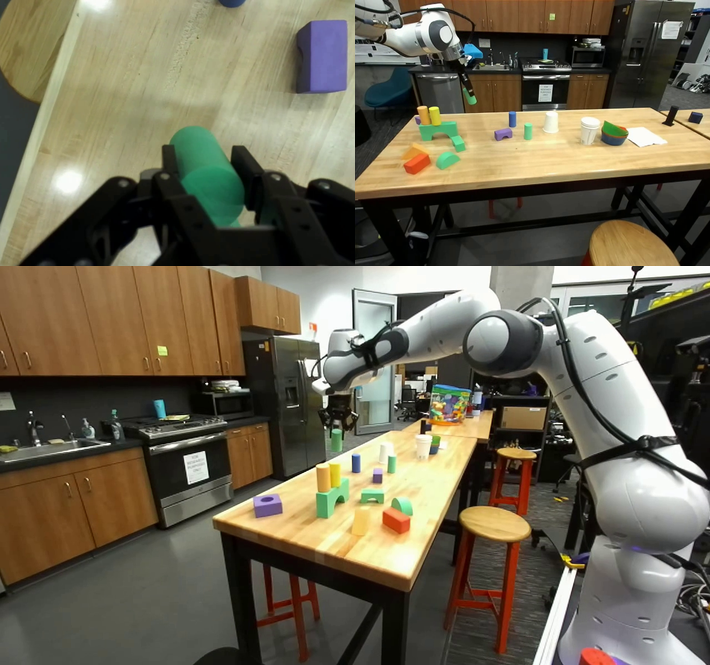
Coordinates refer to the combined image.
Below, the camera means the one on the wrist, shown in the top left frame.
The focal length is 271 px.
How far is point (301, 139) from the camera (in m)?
0.34
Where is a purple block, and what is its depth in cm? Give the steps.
Location: (327, 57)
Opposite edges: (321, 20), (321, 93)
Apparent size = 93 - 20 = 73 px
Physical size: about 7.9 cm
Distance = focal length * physical size / apparent size = 271 * 7.9 / 73 = 29.3 cm
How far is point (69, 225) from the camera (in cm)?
9.2
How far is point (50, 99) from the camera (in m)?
0.38
